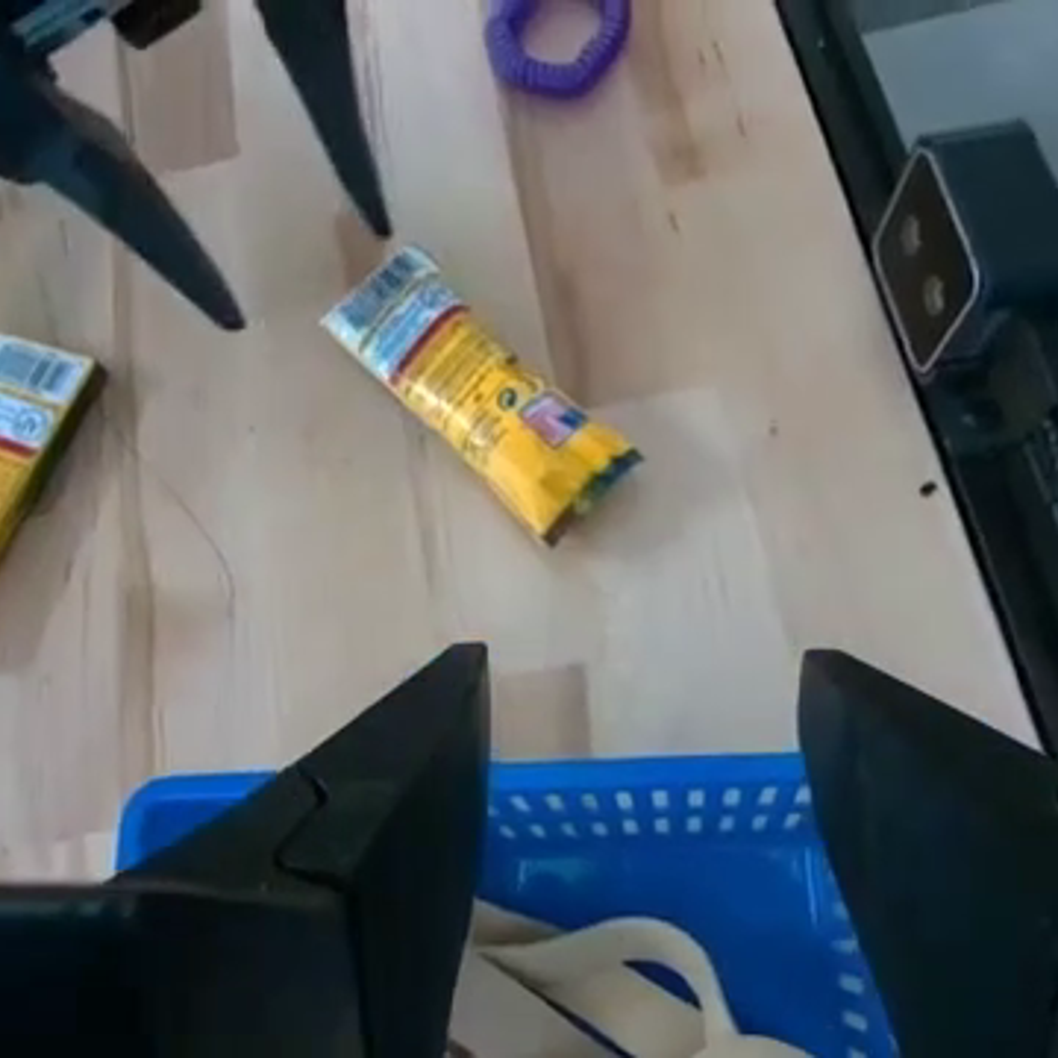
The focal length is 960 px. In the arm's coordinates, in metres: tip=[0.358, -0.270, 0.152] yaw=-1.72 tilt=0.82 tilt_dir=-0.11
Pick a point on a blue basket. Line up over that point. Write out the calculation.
Blue basket: at (674, 839)
Going straight down, the gripper lands at: (625, 860)
Gap right in the image ≈ 0.011 m
Gap up in the image ≈ 0.004 m
Image right, in the arm's axes = (cos(yaw), sin(yaw)) = (cos(-1.72), sin(-1.72)) = (-0.149, -0.989)
Image up, in the arm's axes = (-sin(yaw), cos(yaw)) = (0.989, -0.149)
Move = gap right × image right + gap up × image up = 0.011 × (-0.149, -0.989) + 0.004 × (0.989, -0.149) = (0.002, -0.011) m
New position = tip + move = (0.358, -0.270) + (0.002, -0.011) = (0.360, -0.281) m
Length of the move = √(0.002² + (-0.011)²) = 0.011 m
Lined up before the move (within 0.02 m)? 0.011 < 0.02, so yes
